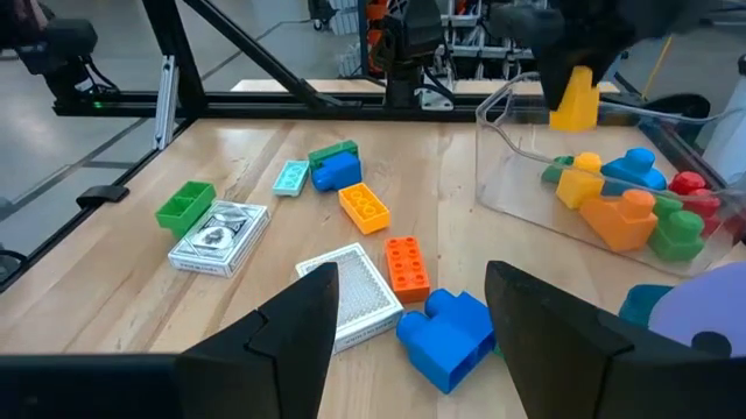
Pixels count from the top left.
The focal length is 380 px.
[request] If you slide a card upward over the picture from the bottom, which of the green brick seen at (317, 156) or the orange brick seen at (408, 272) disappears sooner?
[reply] the orange brick
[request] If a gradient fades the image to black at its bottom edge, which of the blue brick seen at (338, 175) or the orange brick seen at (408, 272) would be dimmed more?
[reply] the orange brick
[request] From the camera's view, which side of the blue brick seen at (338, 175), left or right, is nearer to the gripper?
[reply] right
